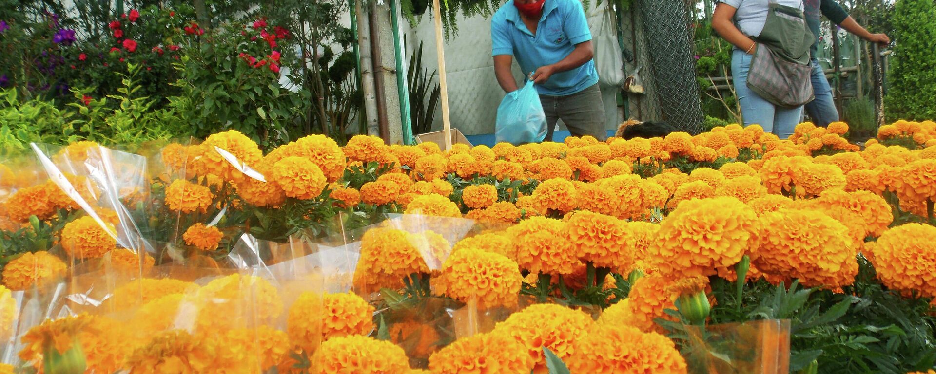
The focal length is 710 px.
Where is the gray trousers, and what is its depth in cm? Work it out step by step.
Position in the image: (576, 113)
Edges: (543, 109), (604, 116)
Apparent span = √((604 − 543)² + (116 − 109)²) = 61 px
Actual span ≈ 32.5 cm
Depth = focal length × actual span ÷ apparent span = 710 × 32.5 ÷ 61 = 378.3 cm
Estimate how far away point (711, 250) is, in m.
1.22
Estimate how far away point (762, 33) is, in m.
3.28
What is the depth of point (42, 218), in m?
1.61
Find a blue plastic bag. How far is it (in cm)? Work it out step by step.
Position in the image: (520, 117)
Edges: (514, 144), (530, 81)
Apparent span = √((530 − 514)² + (144 − 81)²) = 65 px
Actual span ≈ 31.3 cm
Depth = focal length × actual span ÷ apparent span = 710 × 31.3 ÷ 65 = 341.9 cm
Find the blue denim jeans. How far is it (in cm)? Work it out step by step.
Position in the image: (759, 104)
Edges: (731, 55), (788, 137)
Apparent span = √((788 − 731)² + (137 − 55)²) = 100 px
Actual span ≈ 48.0 cm
Depth = focal length × actual span ÷ apparent span = 710 × 48.0 ÷ 100 = 340.8 cm
